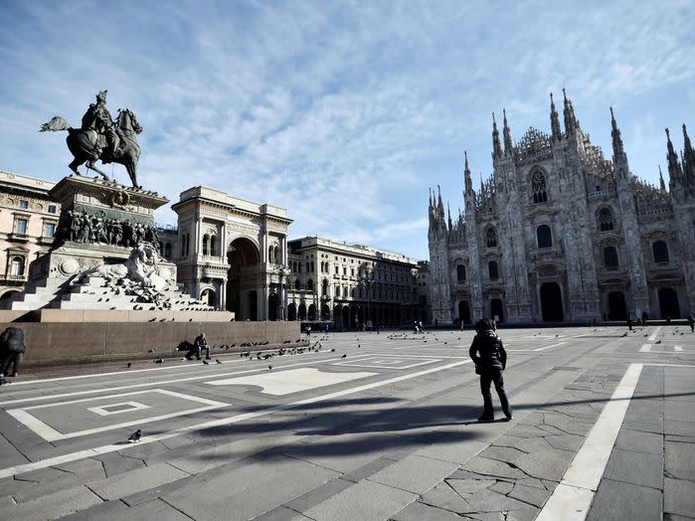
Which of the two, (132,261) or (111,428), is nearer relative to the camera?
(111,428)

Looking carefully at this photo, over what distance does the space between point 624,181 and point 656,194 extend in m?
3.77

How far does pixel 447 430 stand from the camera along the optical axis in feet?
15.7

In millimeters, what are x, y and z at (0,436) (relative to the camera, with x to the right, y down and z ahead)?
(-4223, 2147, 4516)

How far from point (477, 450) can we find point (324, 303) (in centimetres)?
6033

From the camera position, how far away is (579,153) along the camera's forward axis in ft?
160

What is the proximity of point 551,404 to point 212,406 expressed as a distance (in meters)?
5.32

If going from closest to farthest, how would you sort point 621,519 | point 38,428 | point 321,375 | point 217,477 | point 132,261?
point 621,519 < point 217,477 < point 38,428 < point 321,375 < point 132,261

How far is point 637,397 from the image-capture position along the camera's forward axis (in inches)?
253

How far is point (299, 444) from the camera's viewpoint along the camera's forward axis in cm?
421

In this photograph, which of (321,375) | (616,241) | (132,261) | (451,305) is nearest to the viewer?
(321,375)

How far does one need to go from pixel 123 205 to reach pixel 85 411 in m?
11.8

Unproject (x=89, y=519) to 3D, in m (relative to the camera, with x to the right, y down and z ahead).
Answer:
(-1.83, 1.83, 2.66)

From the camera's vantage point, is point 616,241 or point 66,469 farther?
point 616,241

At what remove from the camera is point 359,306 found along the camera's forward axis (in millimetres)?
70218

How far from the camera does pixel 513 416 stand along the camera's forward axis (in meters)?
5.46

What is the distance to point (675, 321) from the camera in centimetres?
3722

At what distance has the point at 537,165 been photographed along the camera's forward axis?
5181 centimetres

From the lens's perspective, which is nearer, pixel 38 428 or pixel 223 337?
pixel 38 428

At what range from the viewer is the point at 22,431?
4731mm

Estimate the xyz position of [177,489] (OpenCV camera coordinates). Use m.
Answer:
(-1.41, 1.90, 3.14)

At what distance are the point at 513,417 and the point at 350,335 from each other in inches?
1345

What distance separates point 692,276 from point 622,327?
11.4 m
